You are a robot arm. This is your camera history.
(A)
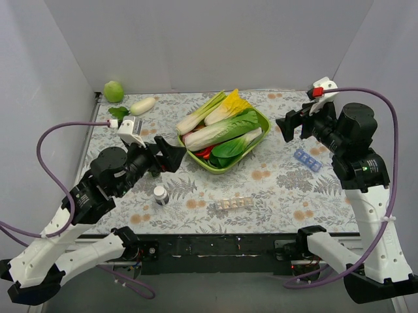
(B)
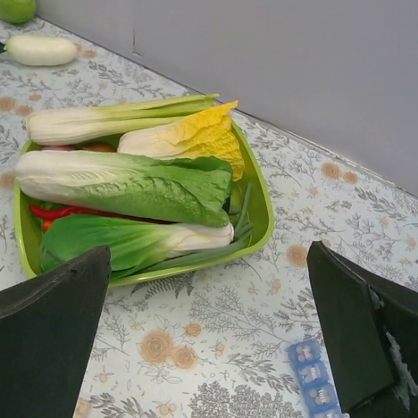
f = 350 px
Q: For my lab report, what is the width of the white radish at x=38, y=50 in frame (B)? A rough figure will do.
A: 6 centimetres
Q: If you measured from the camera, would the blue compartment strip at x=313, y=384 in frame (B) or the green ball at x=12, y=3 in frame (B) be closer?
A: The blue compartment strip
